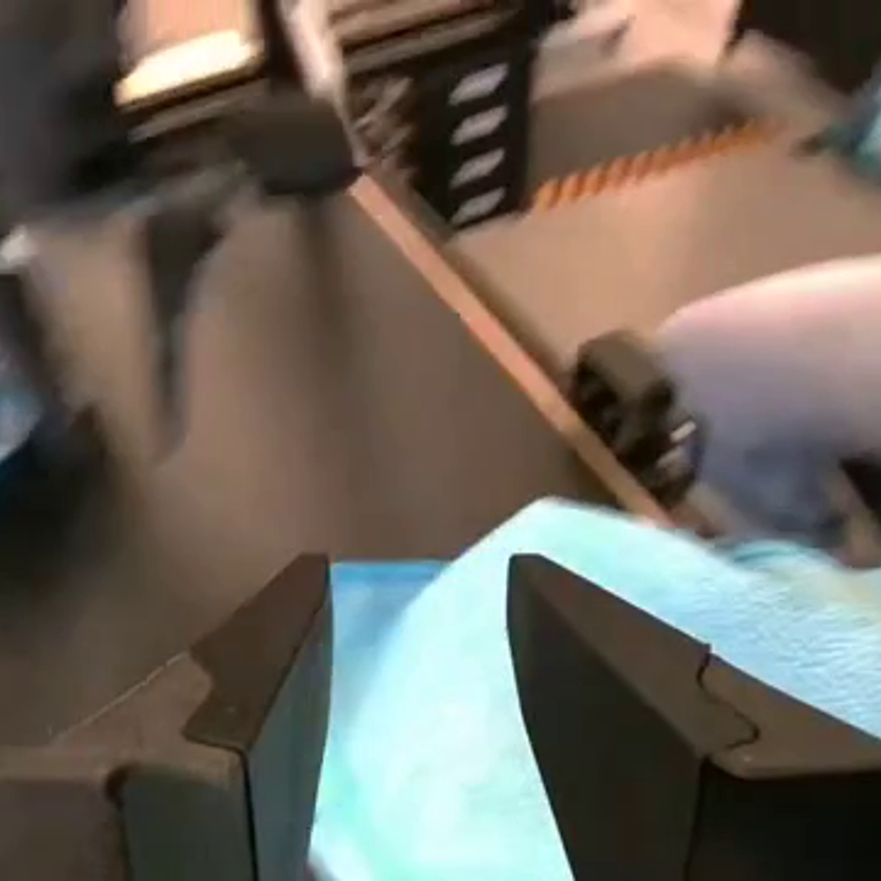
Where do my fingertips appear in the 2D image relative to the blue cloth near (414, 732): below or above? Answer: In the 2D image, the fingertips are above the blue cloth near (414, 732).
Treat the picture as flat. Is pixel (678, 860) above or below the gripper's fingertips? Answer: Pixel (678, 860) appears below the gripper's fingertips in the picture.
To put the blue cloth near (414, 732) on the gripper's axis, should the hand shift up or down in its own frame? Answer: Move down.
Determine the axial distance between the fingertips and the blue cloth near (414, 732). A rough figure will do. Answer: The blue cloth near (414, 732): 5 cm.
